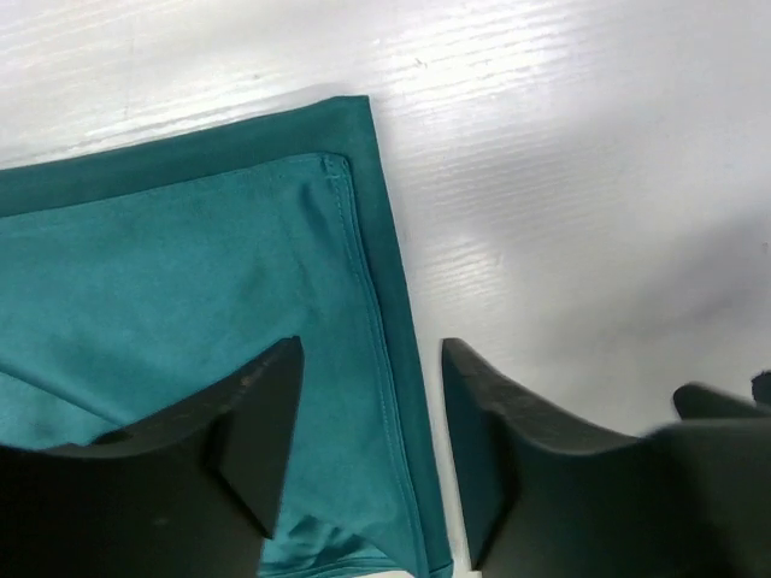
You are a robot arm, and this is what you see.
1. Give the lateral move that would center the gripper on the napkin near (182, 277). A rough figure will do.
left by 0.08 metres
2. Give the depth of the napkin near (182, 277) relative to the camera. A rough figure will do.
0.20 metres
